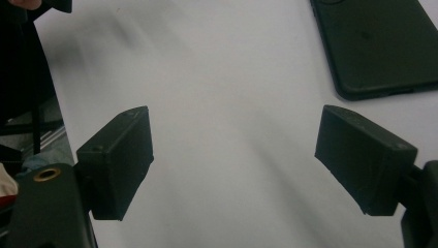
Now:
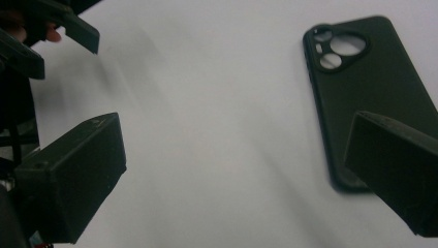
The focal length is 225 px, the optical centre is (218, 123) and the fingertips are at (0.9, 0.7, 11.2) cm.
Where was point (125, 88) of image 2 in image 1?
[145, 43]
